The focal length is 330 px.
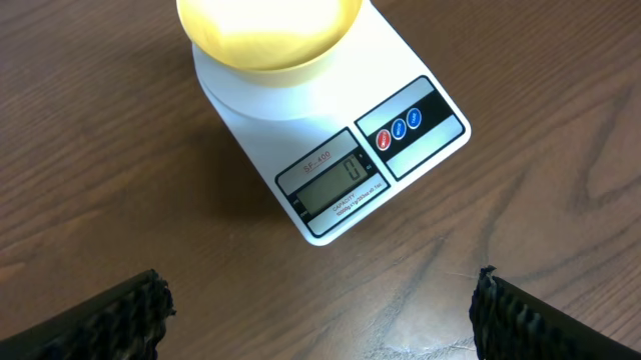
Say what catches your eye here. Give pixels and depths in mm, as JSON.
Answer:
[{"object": "scale", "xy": [401, 150], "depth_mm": 243}, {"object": "pale-yellow bowl", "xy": [268, 31], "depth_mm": 238}]

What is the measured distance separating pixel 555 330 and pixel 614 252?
0.787 feet

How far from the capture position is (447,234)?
9.69 inches

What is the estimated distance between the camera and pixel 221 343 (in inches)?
9.39

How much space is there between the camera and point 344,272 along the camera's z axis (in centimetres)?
24.4

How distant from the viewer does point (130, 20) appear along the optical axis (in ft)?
0.971

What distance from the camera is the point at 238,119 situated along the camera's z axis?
24.6 cm

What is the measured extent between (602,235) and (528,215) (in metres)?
0.055

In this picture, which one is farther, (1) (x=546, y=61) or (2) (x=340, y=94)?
(1) (x=546, y=61)

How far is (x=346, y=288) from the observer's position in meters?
0.242

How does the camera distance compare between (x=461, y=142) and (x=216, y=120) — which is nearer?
(x=461, y=142)

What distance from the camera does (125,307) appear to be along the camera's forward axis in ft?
0.255

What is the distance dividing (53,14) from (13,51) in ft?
0.161

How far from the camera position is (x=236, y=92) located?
9.28 inches

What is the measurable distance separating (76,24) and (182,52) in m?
0.109

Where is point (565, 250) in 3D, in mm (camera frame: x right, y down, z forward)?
(180, 52, 240)

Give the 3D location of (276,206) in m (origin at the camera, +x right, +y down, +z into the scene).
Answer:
(-0.036, 0.020, 0.256)
